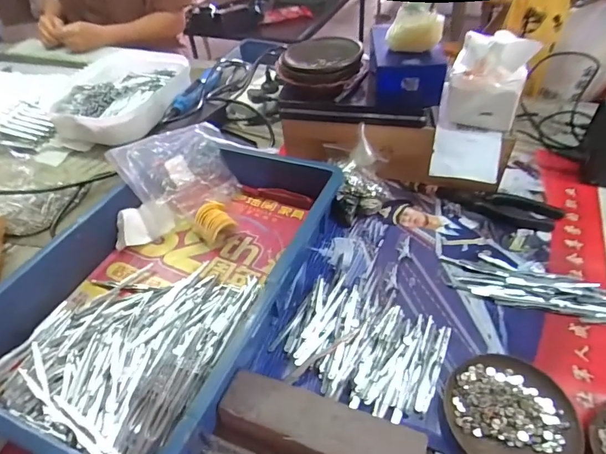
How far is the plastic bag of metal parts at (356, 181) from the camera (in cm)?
59.4
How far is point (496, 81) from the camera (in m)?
0.516
